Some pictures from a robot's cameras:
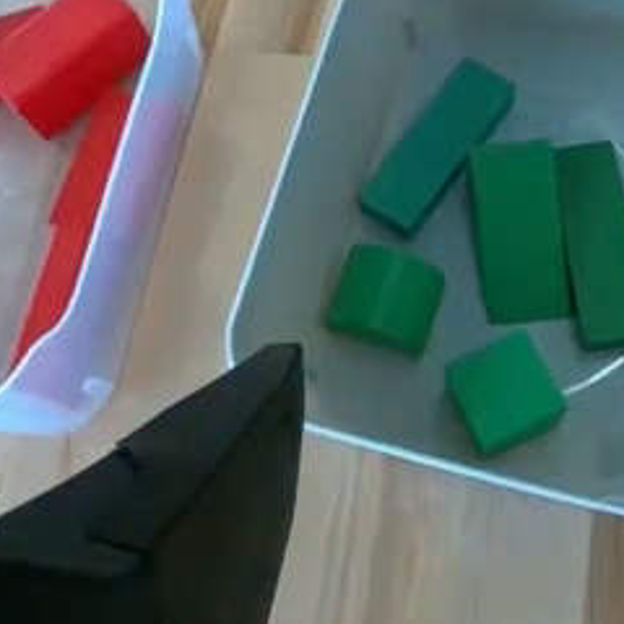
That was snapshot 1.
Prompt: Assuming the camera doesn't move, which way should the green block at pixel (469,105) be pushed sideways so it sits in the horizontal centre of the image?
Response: left

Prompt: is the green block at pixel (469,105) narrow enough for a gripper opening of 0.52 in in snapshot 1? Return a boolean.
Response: false

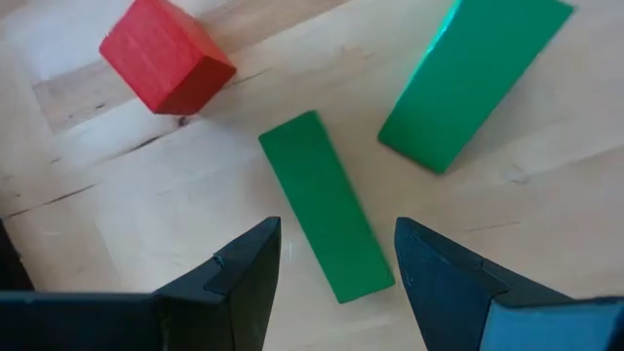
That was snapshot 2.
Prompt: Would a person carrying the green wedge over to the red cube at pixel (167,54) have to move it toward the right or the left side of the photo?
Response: left

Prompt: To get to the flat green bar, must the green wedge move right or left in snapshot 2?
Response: left

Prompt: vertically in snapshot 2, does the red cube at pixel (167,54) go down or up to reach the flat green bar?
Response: down

